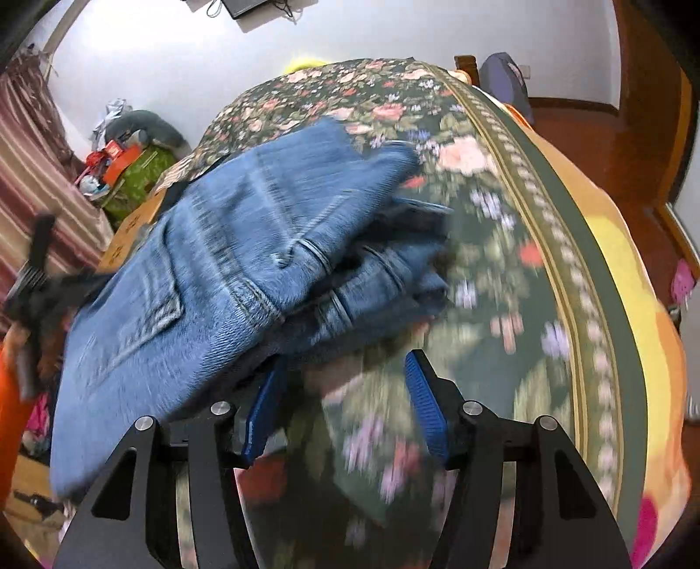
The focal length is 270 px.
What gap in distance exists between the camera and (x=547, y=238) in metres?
0.146

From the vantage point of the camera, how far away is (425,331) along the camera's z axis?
147mm

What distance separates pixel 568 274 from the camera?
128 mm

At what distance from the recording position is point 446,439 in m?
0.063

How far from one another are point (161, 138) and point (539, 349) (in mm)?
1905

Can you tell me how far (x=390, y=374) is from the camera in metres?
0.135

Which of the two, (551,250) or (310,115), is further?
(310,115)

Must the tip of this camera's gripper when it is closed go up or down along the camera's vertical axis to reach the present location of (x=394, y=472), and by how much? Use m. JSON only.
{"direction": "down", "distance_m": 0.047}

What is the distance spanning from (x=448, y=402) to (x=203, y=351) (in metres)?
0.088

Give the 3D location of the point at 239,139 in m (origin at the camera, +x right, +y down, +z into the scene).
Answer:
(-0.248, -0.363, 0.543)

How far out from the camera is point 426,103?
0.938ft

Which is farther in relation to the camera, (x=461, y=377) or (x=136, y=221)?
(x=136, y=221)

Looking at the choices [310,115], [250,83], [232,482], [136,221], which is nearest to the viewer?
[232,482]

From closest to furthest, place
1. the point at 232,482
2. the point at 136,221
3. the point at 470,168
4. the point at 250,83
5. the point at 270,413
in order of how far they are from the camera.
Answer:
the point at 232,482
the point at 270,413
the point at 470,168
the point at 136,221
the point at 250,83

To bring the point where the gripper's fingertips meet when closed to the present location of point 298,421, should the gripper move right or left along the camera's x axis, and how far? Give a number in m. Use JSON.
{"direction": "left", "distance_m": 0.024}

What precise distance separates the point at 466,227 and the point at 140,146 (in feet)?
6.027

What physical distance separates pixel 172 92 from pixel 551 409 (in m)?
1.932

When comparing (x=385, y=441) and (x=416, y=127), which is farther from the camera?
(x=416, y=127)

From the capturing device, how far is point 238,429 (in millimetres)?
67

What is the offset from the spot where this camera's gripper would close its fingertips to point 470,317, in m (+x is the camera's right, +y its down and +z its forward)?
(0.072, -0.021, 0.012)

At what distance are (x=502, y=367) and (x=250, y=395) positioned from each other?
0.118 metres

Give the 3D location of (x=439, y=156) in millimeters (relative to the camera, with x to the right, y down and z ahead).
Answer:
(91, -127, 223)

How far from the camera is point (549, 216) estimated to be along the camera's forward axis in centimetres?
15.5

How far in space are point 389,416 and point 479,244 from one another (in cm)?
12.4

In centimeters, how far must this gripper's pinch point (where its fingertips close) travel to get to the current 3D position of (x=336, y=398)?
1.9

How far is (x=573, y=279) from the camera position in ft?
0.411

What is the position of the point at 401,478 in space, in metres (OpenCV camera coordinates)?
(0.027, 0.086, 0.100)
